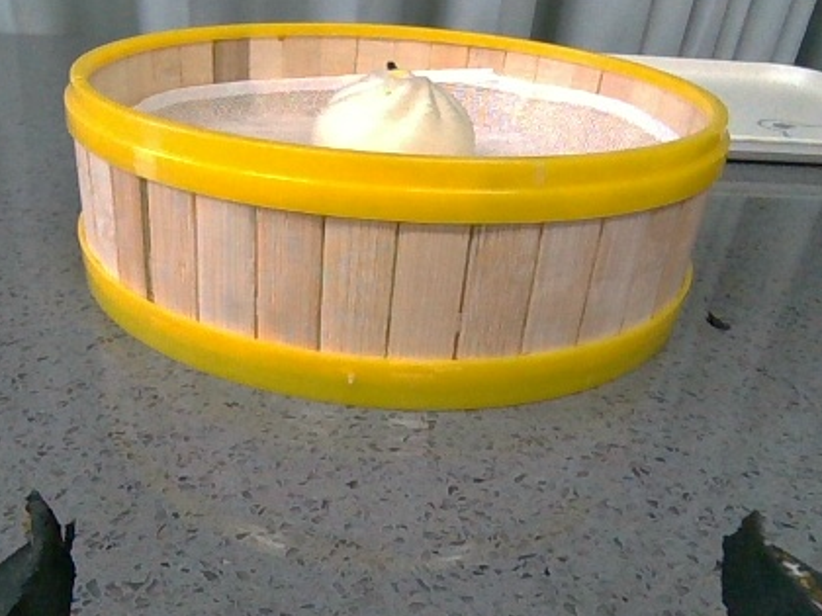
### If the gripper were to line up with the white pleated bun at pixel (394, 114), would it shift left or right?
right

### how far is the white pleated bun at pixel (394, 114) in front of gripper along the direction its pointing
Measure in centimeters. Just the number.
19.0

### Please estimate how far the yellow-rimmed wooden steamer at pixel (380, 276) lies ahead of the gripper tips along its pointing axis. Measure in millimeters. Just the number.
103

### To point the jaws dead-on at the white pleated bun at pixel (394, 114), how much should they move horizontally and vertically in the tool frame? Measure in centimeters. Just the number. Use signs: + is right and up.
(1.6, 2.1)

